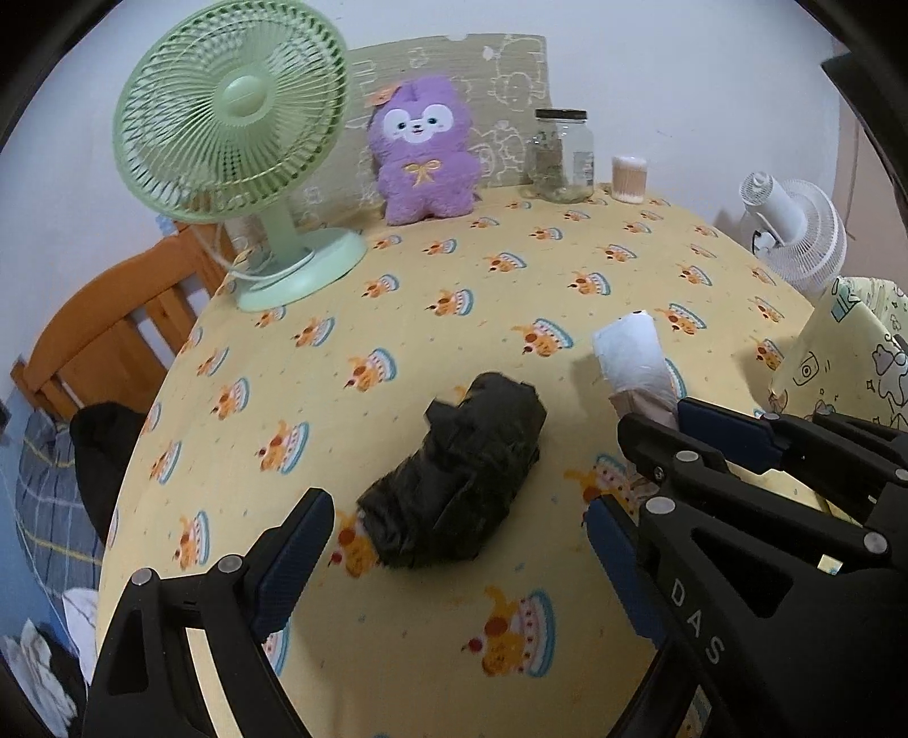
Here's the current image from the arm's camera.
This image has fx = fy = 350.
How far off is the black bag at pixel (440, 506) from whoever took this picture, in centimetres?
About 12.7 centimetres from the camera.

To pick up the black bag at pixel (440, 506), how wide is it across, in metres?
The black bag at pixel (440, 506): about 0.045 metres.

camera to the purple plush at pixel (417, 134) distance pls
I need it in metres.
Somewhere near 0.343 metres.

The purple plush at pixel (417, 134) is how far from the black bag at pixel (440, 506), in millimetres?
Straight line: 429 millimetres.

